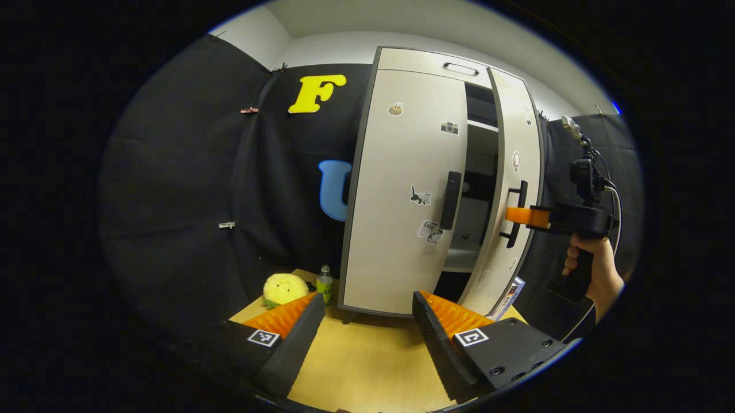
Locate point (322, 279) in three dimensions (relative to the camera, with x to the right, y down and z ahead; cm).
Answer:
(-15.9, 29.1, 60.9)

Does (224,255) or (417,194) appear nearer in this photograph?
(417,194)

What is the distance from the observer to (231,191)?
2.531ft

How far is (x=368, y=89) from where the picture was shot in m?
0.396

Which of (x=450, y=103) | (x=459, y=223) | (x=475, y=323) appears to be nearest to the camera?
(x=475, y=323)

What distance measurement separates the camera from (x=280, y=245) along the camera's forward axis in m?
0.896

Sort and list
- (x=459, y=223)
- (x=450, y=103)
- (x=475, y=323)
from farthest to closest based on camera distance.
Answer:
(x=459, y=223) > (x=450, y=103) > (x=475, y=323)

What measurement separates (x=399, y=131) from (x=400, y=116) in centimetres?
5.0

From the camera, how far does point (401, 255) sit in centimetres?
44.8

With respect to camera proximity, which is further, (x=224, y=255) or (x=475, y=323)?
(x=224, y=255)

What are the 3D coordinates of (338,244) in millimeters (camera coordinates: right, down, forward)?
(-135, 200, 873)

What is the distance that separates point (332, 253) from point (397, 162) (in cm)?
65.0

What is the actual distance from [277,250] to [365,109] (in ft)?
2.900

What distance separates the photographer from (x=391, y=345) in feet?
1.477

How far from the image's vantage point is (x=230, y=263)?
792mm

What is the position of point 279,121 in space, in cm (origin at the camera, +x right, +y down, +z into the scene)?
(-45.7, -51.8, 79.0)

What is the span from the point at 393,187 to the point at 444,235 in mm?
184

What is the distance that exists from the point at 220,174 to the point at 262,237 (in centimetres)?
44.2

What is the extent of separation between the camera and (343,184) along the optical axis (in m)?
0.821

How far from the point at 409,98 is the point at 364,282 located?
57.7 centimetres

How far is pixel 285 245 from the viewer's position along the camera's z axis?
2.934ft

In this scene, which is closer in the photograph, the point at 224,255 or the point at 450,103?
the point at 450,103

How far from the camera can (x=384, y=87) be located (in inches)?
15.34
